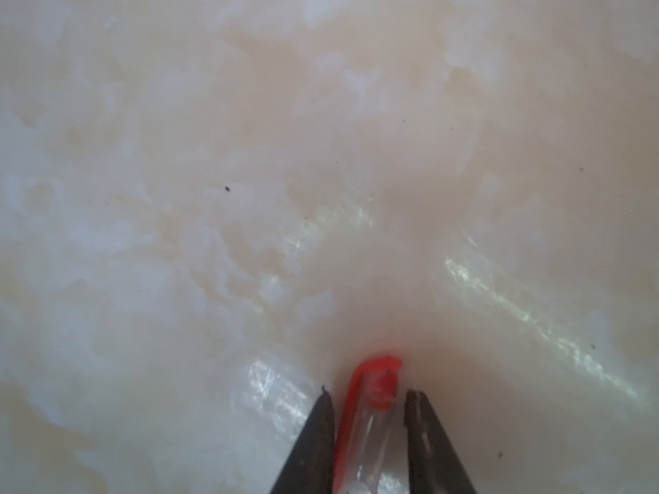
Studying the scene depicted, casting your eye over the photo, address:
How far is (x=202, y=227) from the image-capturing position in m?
0.109

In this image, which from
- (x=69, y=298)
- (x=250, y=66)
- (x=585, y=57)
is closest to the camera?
(x=585, y=57)

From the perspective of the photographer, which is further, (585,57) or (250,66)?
(250,66)

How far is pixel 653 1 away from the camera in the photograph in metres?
0.075

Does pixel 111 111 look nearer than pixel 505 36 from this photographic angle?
No

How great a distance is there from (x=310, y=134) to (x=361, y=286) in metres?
0.043

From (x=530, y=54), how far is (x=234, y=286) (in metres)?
0.103

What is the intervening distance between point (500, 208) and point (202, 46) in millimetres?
96

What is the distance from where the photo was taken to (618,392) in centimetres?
8.8

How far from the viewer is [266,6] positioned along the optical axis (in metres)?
0.098

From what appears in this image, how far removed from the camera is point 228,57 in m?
0.102

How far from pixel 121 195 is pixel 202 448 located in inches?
2.98

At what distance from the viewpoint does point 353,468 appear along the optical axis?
0.338 feet

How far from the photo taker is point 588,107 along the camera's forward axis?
0.268 ft

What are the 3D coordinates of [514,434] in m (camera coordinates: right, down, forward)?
(0.051, 0.048, 0.095)

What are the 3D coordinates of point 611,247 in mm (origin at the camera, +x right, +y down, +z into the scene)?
(74, 0, 84)

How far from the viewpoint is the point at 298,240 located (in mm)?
103

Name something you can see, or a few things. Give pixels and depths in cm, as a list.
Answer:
- red cap [381, 387]: 9.9 cm
